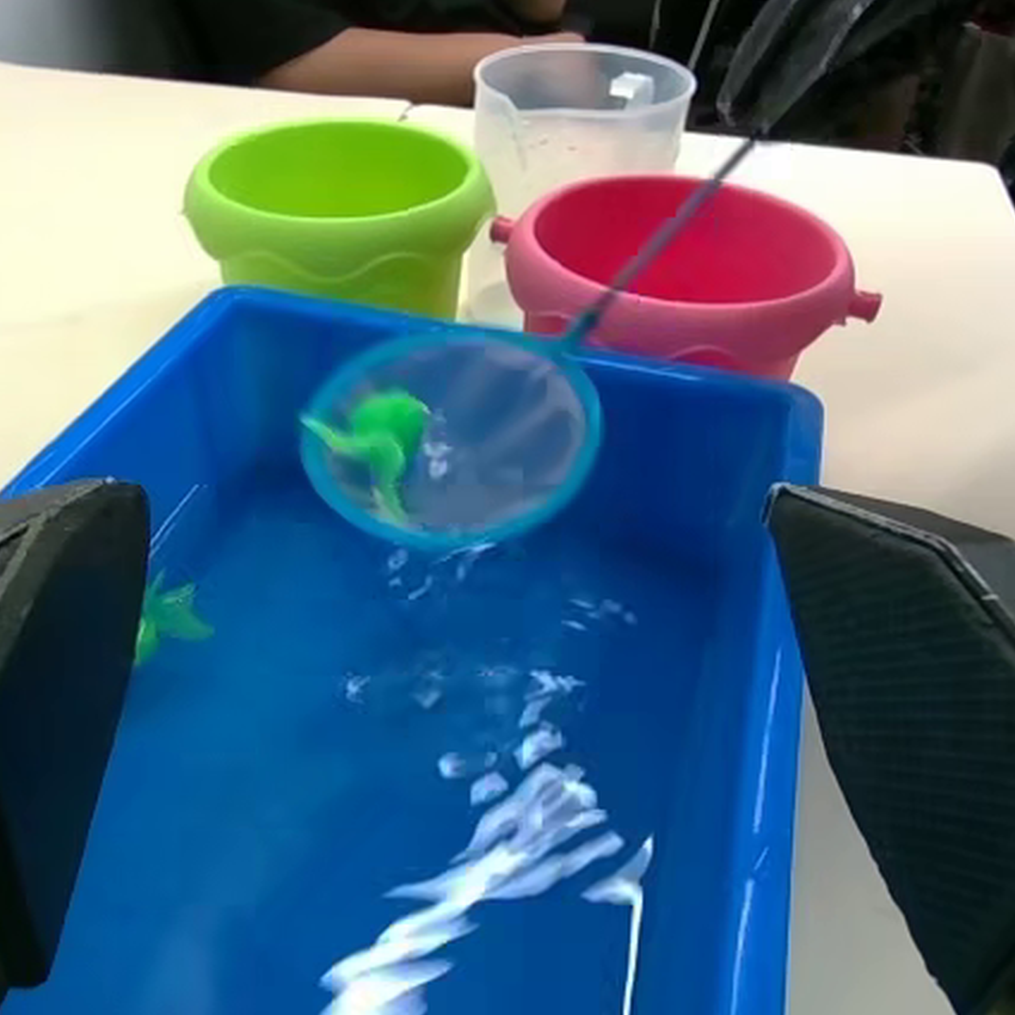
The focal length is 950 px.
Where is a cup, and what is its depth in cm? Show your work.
Pixel: (273, 232)
Opposite edges: (189, 183), (477, 229)
Size in pixels = sqrt((477 - 189)^2 + (229 - 183)^2) = 292 px
Physical size ≈ 10.6 cm
Depth = focal length * physical size / size in pixels = 950 * 10.6 / 292 = 34.5 cm
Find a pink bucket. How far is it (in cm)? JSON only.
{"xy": [755, 275], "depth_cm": 34.3}
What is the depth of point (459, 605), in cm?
28.2
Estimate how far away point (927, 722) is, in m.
0.072
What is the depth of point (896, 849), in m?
0.076
